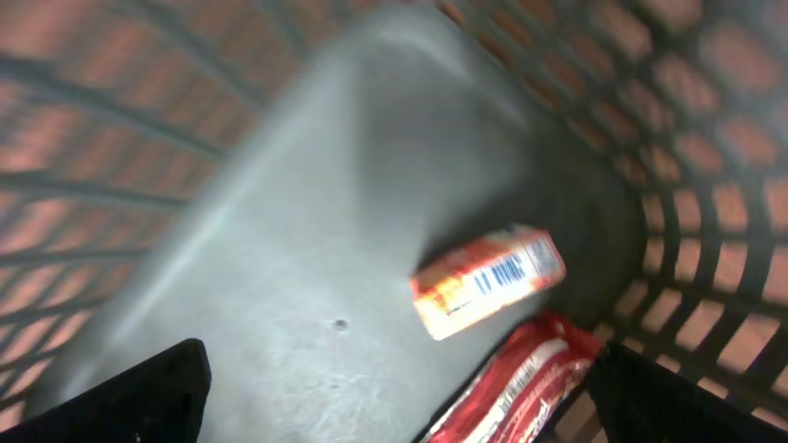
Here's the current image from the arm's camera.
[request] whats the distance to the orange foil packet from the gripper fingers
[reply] 117 mm.
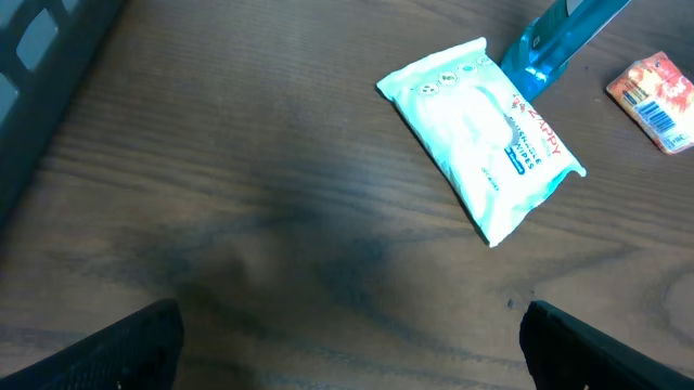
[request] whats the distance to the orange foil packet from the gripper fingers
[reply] 324 mm.
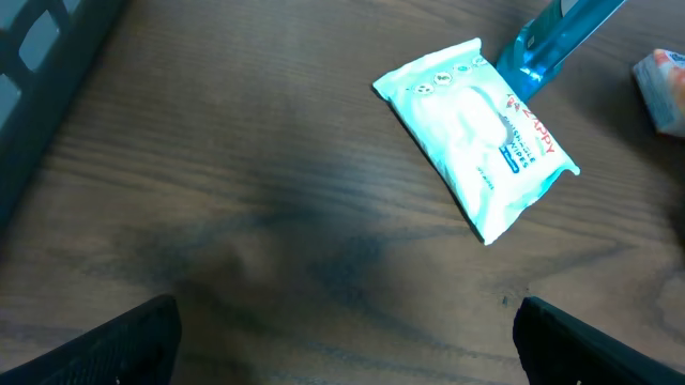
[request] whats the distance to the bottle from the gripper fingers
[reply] 235 mm.
